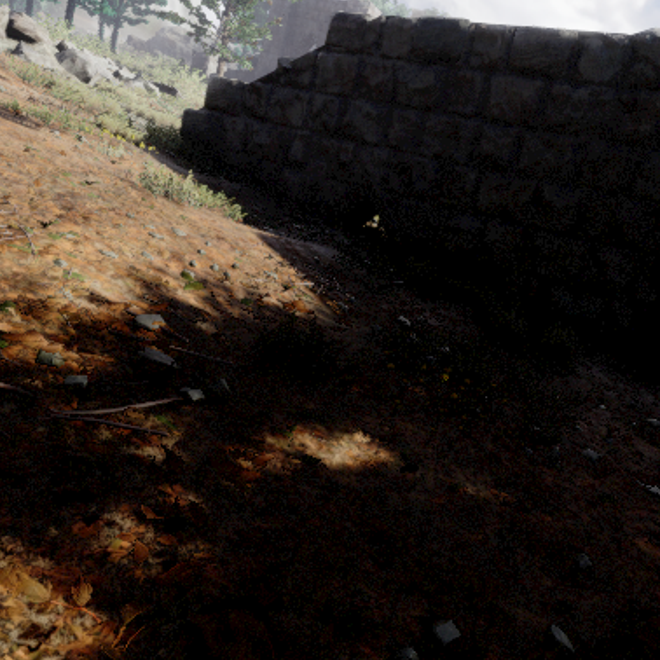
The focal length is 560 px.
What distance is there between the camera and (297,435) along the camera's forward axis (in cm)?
221

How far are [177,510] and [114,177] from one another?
3.62 metres

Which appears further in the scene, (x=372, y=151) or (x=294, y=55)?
(x=294, y=55)

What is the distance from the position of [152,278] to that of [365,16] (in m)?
5.13

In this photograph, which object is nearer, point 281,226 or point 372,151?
point 281,226

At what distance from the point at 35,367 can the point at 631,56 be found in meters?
5.43

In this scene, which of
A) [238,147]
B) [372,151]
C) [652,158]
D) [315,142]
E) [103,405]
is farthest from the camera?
[238,147]

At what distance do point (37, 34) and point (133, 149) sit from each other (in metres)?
6.96

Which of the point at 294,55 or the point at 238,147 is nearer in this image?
the point at 238,147

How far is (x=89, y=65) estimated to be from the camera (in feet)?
37.9

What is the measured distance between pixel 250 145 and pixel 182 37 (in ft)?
212

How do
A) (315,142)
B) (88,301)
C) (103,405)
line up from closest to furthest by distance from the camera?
1. (103,405)
2. (88,301)
3. (315,142)

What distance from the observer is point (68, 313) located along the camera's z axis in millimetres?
2160

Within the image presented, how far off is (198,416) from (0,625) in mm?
950

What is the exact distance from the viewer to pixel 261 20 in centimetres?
4428

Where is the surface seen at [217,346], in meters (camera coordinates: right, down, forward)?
(-0.48, 0.08, 2.58)

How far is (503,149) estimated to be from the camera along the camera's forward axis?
222 inches

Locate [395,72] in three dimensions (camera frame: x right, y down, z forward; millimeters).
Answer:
(778, -2898, 6367)

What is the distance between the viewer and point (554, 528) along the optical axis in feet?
6.81

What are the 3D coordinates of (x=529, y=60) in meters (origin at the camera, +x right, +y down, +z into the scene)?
(2.01, -2.69, 5.43)

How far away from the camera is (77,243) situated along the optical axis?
2908mm

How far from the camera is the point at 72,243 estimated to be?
2880 millimetres

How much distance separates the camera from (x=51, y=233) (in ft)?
9.41
